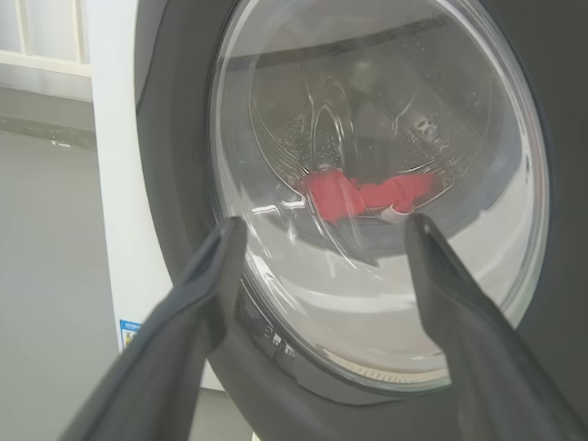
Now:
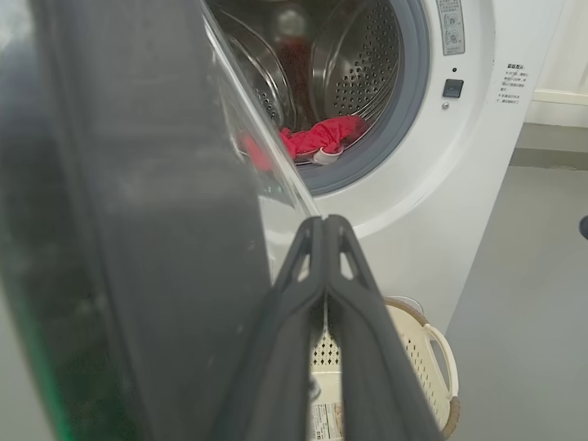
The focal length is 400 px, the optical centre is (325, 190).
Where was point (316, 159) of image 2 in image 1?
[384, 216]
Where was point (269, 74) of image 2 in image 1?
[335, 118]
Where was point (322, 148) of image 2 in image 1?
[393, 205]
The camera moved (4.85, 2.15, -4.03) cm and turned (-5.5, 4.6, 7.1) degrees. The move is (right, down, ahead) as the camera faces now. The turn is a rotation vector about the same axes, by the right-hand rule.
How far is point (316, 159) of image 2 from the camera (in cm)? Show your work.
Match in image 1: (384, 216)
Lens distortion: small
Corrected for the turn = (384, 216) rotated by (5.5, -4.6, -7.1) degrees = (352, 172)
Shift in x = 352 - 316 = 36 px
Pixels from centre = 352 - 325 = 27 px
Depth = (focal length * move right - pixels from centre * move ahead) / shift = (400 * 4.85 - 27 * (-4.03)) / 36 = (1940 - (-108.81)) / 36 = 2048.81 / 36 = 56.9 cm
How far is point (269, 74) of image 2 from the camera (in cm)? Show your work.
Match in image 1: (335, 118)
Lens distortion: small
Corrected for the turn = (335, 118) rotated by (5.5, -4.6, -7.1) degrees = (291, 79)
Shift in x = 291 - 269 = 22 px
Pixels from centre = 291 - 325 = -34 px
Depth = (focal length * move right - pixels from centre * move ahead) / shift = (400 * 4.85 - (-34) * (-4.03)) / 22 = (1940 - 137.02) / 22 = 1802.98 / 22 = 82.0 cm
